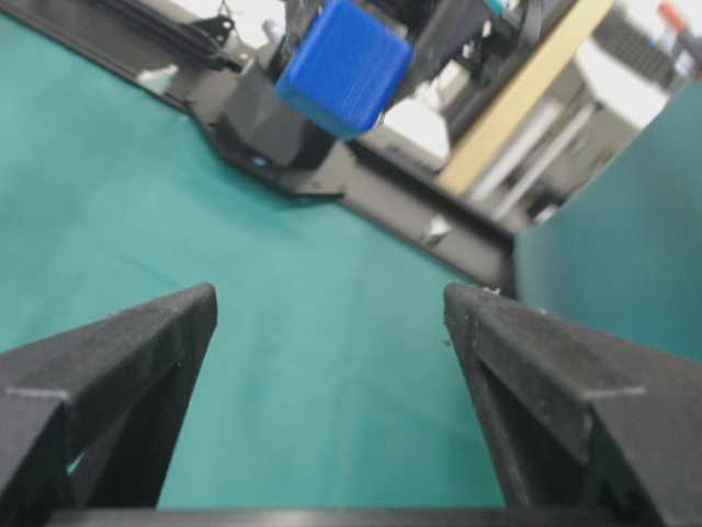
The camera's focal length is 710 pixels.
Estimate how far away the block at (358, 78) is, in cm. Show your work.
Actual size ≈ 4.0 cm
Opposite edges: (302, 42), (390, 98)
Size in pixels = √((390 − 302)² + (98 − 42)²) = 104 px
Distance from the camera = focal length × actual size ÷ size in pixels = 710 × 4.0 ÷ 104 = 27.3 cm
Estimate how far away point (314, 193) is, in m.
0.73
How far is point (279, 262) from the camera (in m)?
0.65
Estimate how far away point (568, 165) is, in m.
2.34
